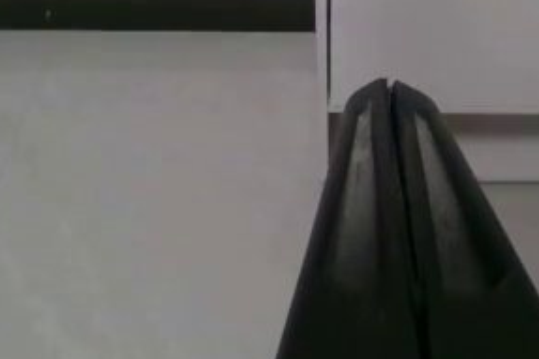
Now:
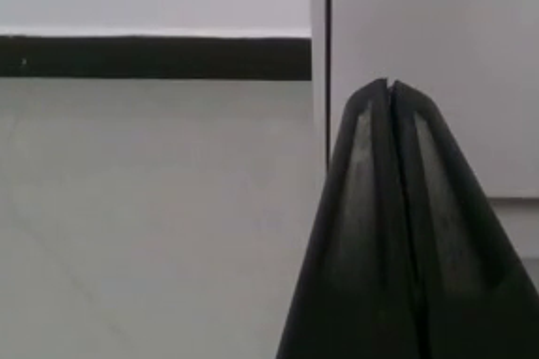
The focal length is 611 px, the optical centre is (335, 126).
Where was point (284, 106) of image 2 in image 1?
[290, 56]
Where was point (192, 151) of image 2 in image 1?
[205, 91]
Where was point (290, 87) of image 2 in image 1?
[295, 38]
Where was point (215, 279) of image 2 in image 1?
[228, 199]
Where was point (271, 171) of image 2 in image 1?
[278, 108]
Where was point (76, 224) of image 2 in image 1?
[100, 154]
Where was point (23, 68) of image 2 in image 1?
[48, 19]
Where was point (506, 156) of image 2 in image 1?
[489, 70]
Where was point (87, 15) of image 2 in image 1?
out of view
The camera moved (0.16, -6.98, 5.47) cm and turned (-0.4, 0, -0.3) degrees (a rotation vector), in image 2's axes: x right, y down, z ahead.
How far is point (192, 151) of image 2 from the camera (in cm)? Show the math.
In image 1: (205, 91)
Lens distortion: small
Corrected for the turn = (205, 91) rotated by (0.4, 0, 0.3) degrees = (205, 86)
Shift in y = 86 - 151 = -65 px
Pixels from centre = 86 - 126 = -40 px
Depth = (focal length * move down - pixels from centre * move ahead) / shift = (611 * (-6.98) - (-40) * 5.47) / (-65) = (-4264.78 - (-218.8)) / (-65) = -4045.98 / (-65) = 62.2 cm
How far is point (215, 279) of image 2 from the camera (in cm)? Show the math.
In image 1: (228, 199)
Lens distortion: small
Corrected for the turn = (228, 199) rotated by (0.4, 0, 0.3) degrees = (228, 194)
Shift in y = 194 - 279 = -85 px
Pixels from centre = 194 - 126 = 68 px
Depth = (focal length * move down - pixels from centre * move ahead) / shift = (611 * (-6.98) - 68 * 5.47) / (-85) = (-4264.78 - 371.96) / (-85) = -4636.74 / (-85) = 54.5 cm
